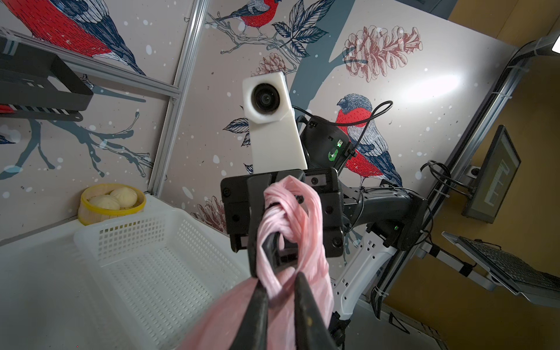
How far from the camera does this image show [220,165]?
82.6cm

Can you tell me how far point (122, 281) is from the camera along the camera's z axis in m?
0.471

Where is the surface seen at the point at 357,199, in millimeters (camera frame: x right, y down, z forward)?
(128, 43, 321)

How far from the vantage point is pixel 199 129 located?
0.815 m

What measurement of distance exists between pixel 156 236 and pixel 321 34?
0.811 metres

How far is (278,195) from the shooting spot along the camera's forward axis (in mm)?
113

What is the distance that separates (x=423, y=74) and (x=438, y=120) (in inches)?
5.87

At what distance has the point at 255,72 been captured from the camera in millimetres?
736

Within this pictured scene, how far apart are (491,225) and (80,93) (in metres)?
1.207

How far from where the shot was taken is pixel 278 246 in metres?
0.100

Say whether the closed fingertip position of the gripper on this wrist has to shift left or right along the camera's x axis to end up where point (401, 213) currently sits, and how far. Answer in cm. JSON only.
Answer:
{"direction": "right", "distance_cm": 24.6}

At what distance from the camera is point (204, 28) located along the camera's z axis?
29.26 inches

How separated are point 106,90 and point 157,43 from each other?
0.713 ft

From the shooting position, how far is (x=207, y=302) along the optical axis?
509 mm

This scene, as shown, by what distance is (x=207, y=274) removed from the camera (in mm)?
557

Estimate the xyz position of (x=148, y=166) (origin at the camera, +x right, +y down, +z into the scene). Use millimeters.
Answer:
(-560, -20, 847)

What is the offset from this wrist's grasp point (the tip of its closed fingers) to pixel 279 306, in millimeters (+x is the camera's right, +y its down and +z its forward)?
(0, 5, -8)

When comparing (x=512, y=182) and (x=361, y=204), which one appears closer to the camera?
(x=361, y=204)

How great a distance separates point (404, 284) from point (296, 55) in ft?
3.014

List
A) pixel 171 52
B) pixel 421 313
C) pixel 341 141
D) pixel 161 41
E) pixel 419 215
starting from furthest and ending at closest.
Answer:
pixel 421 313
pixel 171 52
pixel 161 41
pixel 419 215
pixel 341 141

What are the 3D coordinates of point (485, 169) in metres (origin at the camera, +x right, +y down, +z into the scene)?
(0.519, -0.004, 0.493)

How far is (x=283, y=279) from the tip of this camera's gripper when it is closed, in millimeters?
3

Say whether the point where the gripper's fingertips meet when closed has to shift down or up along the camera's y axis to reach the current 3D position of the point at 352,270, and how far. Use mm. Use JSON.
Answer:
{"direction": "down", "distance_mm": 166}

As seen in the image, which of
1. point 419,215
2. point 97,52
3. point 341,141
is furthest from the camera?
point 97,52

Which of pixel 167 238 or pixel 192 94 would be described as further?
pixel 192 94

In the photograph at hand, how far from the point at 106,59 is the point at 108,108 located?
0.458 ft

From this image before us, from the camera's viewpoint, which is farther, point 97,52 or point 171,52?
point 171,52
